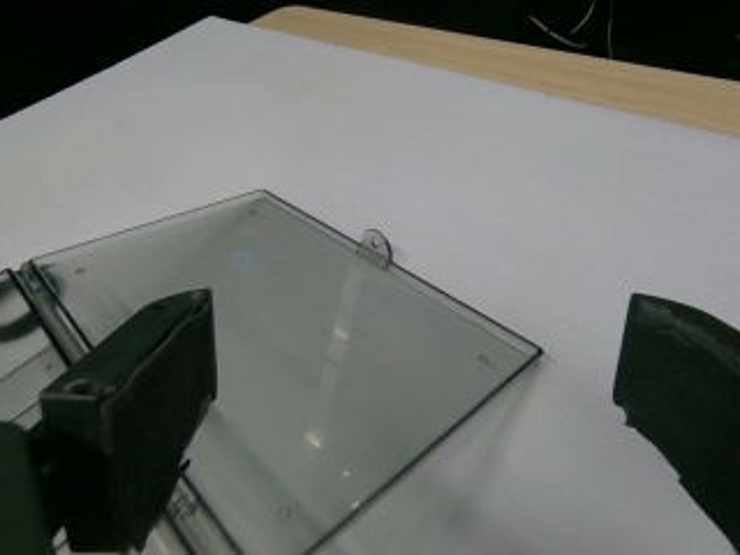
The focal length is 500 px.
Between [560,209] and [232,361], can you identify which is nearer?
[232,361]

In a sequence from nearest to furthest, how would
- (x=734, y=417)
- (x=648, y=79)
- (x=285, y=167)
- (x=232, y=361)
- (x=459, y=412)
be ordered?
(x=734, y=417) < (x=459, y=412) < (x=232, y=361) < (x=285, y=167) < (x=648, y=79)

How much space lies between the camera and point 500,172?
270mm

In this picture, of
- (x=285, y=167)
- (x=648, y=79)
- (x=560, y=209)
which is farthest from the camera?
(x=648, y=79)

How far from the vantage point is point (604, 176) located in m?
0.25

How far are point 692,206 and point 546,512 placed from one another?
0.16 m

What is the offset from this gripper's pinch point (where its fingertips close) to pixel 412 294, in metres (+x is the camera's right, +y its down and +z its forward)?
(0.011, 0.001, 0.109)

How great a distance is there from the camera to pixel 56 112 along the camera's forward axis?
17.44 inches

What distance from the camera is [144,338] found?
70 millimetres

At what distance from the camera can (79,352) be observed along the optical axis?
0.560ft

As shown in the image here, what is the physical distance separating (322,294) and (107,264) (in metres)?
0.13

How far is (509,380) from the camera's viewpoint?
7.25 inches

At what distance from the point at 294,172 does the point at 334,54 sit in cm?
16.8

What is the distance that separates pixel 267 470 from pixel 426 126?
8.90 inches

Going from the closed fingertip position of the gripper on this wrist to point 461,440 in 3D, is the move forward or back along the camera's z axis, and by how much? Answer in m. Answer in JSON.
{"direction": "forward", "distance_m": 0.060}

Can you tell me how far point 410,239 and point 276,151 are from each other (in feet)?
0.42

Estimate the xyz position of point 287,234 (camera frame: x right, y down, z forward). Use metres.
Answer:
(-0.043, -0.022, 0.264)

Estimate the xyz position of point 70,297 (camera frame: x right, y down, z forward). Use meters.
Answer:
(-0.157, 0.010, 0.260)

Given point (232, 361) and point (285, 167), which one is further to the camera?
point (285, 167)

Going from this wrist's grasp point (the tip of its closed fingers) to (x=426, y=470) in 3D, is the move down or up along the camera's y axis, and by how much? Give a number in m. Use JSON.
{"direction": "down", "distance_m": 0.058}

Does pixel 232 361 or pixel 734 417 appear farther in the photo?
pixel 232 361

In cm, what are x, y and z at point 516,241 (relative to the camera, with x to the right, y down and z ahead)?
(6.8, -1.7, 23.2)

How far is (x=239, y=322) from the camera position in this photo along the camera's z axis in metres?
0.23

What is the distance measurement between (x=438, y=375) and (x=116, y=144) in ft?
1.03

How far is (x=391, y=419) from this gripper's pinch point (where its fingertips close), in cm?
8.3

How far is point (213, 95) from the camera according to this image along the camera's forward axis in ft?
1.32

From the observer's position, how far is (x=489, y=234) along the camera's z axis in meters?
0.24
